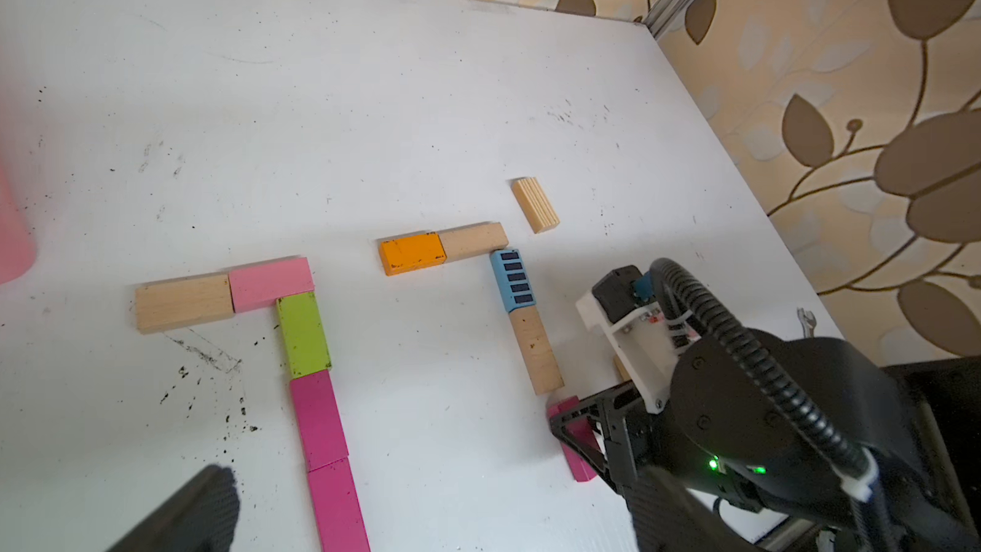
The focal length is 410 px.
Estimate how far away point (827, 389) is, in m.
0.17
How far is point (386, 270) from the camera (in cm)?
37.3
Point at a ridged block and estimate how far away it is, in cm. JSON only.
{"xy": [535, 204], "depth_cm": 45.8}
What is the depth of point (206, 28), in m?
0.43
